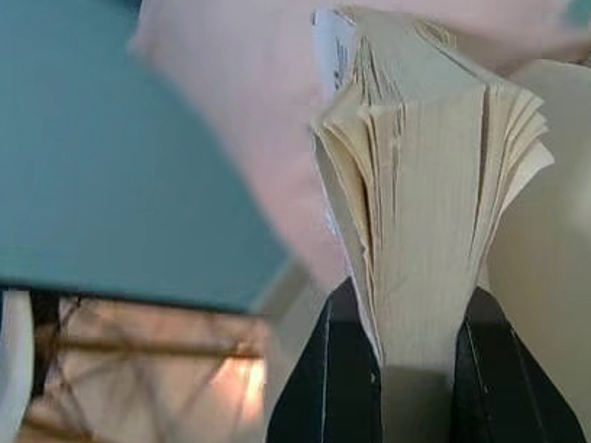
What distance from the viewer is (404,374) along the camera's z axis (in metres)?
0.080

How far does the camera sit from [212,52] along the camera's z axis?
15.34 inches

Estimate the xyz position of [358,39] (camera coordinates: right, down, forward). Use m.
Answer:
(0.013, -0.036, 0.116)

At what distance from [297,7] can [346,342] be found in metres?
0.284

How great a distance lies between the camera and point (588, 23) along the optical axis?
311 mm

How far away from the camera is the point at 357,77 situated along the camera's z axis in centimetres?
9.1

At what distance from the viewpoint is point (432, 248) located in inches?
3.08

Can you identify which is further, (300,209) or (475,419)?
(300,209)

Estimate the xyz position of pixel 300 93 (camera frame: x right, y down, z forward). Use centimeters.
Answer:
(0.3, -7.4, 33.6)

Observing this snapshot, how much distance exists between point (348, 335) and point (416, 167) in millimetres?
24

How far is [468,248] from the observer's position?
0.079 metres

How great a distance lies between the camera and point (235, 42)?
14.50 inches

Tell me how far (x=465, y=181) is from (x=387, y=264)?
0.61 inches

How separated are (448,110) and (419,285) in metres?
0.024

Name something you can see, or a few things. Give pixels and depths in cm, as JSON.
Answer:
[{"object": "book", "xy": [423, 162], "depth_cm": 7.6}]

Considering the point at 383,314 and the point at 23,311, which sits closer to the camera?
the point at 383,314

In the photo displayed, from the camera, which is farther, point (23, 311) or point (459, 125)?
point (23, 311)

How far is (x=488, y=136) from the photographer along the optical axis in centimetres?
7.7
